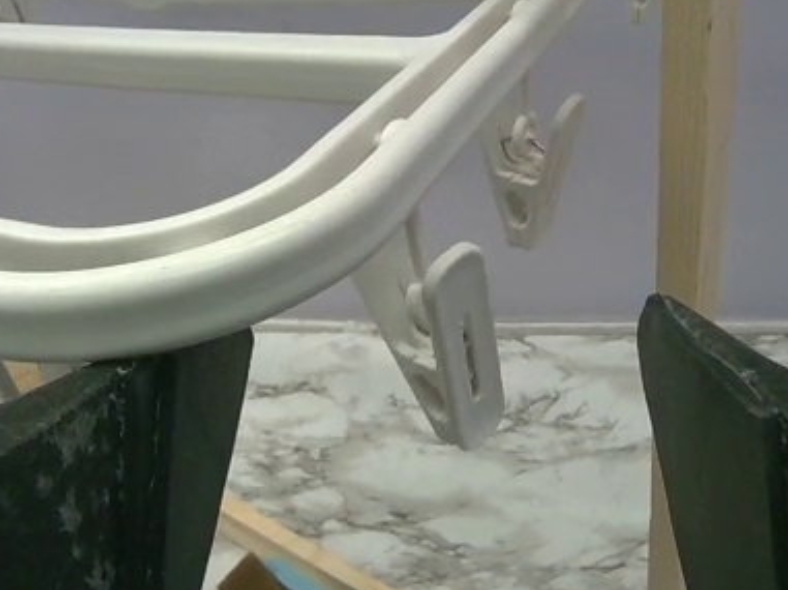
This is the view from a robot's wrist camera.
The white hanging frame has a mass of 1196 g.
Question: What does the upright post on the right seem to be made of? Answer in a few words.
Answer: Light-coloured wood

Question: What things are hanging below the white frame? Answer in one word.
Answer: Clips

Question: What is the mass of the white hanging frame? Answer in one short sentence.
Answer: The white hanging frame has a mass of 1196 g.

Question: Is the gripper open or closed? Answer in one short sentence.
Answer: The gripper is open.

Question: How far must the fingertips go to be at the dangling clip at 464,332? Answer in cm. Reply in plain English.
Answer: Straight-line range from the fingertips to the dangling clip at 464,332: 1.5 centimeters.

